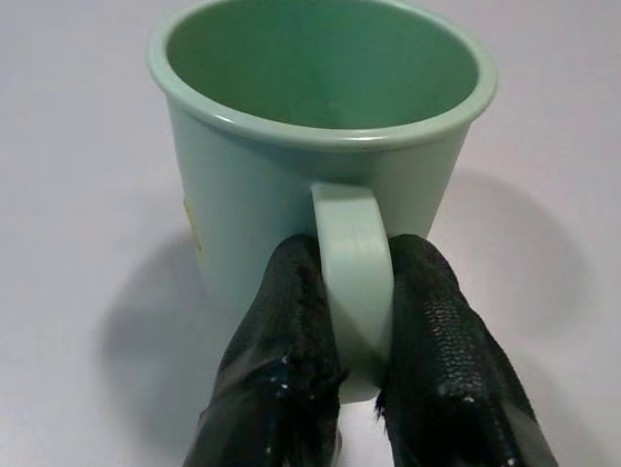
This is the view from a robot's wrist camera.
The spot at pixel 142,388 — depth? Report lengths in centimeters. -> The spot at pixel 142,388 appears at a camera distance of 15.4 cm.
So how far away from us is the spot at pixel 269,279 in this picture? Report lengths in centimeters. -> In camera coordinates, the spot at pixel 269,279 has a depth of 7.4 cm.
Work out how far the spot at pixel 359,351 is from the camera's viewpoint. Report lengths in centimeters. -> Measured from the camera, the spot at pixel 359,351 is 7.4 cm away.
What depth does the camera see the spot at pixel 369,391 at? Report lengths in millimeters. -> The z-distance from the camera to the spot at pixel 369,391 is 78 mm.
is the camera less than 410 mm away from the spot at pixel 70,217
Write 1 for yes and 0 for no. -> 1
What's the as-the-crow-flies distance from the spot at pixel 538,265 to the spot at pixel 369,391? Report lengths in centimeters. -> The vector from the spot at pixel 538,265 to the spot at pixel 369,391 has a length of 14.6 cm.
